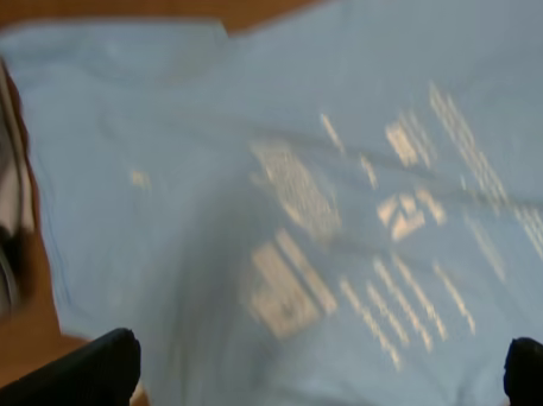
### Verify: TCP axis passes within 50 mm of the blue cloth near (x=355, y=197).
Nope

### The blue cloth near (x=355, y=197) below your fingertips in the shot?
Nope

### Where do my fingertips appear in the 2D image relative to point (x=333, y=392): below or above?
Above

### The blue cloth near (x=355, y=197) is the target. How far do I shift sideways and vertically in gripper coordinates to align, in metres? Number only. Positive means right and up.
[0.033, -0.092]

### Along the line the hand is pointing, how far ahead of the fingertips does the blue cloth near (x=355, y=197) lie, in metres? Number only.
0.305

